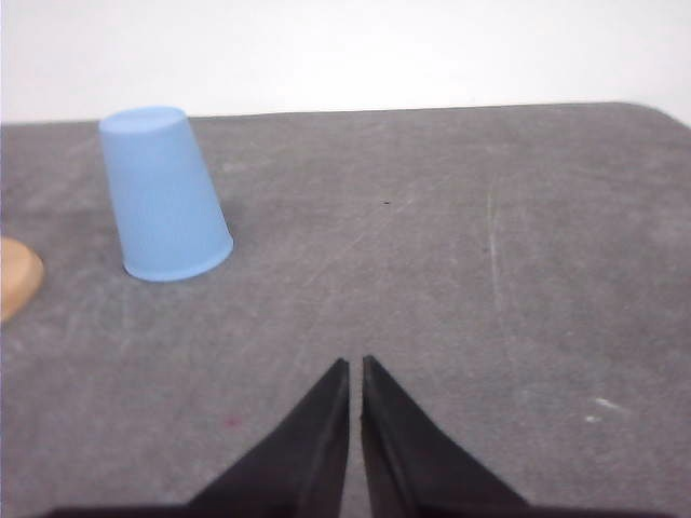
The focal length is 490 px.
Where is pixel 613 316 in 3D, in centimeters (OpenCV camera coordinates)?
(16.2, 3.7, 30.8)

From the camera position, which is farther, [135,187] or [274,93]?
[274,93]

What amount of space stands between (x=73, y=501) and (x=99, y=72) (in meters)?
0.617

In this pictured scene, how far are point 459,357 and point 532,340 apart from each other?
4.8cm

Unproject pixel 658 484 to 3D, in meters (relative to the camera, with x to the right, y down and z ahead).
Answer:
(0.133, 0.100, 0.215)

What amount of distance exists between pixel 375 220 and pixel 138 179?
190 millimetres

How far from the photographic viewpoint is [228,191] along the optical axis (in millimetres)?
487

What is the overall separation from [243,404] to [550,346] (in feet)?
0.585

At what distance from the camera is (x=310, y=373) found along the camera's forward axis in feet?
0.914

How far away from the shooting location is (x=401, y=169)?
0.514 meters

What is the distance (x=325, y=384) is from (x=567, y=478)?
0.547ft

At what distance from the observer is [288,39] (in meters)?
0.644

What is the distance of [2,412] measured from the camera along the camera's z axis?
263mm

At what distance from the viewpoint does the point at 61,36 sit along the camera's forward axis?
2.109 feet

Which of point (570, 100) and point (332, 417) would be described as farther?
point (570, 100)

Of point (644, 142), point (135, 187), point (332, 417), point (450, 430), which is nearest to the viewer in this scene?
point (332, 417)

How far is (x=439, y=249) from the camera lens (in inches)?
15.05

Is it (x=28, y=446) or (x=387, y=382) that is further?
(x=28, y=446)

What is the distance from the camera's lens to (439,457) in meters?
0.078

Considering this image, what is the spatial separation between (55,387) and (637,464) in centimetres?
30.4

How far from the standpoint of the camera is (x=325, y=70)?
0.666m

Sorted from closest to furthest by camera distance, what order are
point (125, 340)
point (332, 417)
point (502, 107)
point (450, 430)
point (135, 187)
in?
1. point (332, 417)
2. point (450, 430)
3. point (125, 340)
4. point (135, 187)
5. point (502, 107)

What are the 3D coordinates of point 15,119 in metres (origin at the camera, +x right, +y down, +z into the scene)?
(-0.487, -0.199, 0.702)
